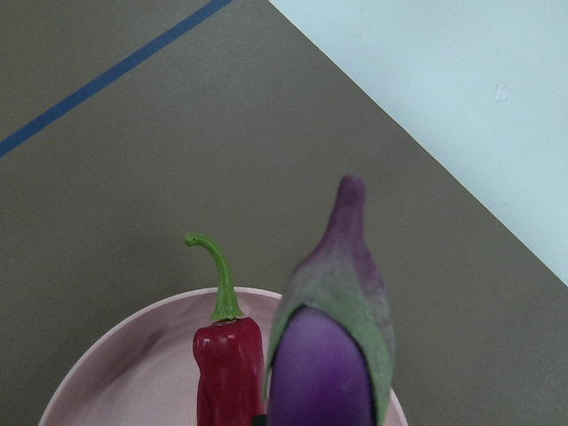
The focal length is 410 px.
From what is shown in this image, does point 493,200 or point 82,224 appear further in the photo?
point 493,200

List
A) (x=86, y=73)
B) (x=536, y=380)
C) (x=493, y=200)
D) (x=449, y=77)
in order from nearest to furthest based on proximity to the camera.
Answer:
1. (x=536, y=380)
2. (x=86, y=73)
3. (x=493, y=200)
4. (x=449, y=77)

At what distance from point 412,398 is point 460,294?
7.2 cm

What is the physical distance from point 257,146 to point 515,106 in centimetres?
28.1

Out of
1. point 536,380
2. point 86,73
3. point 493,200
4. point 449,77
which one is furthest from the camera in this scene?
point 449,77

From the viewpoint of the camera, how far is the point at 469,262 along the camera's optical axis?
0.884 ft

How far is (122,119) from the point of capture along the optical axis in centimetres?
29.2

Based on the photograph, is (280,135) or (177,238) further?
(280,135)

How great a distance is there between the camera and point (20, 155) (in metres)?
0.283

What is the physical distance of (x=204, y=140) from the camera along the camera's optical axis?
0.289 meters

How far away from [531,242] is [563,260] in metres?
0.031

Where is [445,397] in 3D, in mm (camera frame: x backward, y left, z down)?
(-246, -96, 109)

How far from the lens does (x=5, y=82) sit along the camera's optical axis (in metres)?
0.299

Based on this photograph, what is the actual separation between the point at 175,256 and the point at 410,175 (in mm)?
168

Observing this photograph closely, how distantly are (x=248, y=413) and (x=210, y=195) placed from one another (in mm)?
137

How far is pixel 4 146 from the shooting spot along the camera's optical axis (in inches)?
11.22

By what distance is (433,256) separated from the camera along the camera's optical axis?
27.0 cm

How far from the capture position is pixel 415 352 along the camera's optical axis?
0.253m

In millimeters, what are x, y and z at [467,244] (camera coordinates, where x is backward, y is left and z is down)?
(-273, -121, 20)

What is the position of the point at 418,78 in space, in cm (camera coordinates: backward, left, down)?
(-41.4, -13.5, -13.7)

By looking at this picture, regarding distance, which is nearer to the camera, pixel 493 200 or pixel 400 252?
pixel 400 252

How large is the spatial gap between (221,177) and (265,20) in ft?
0.432

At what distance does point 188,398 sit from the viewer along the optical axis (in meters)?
0.237
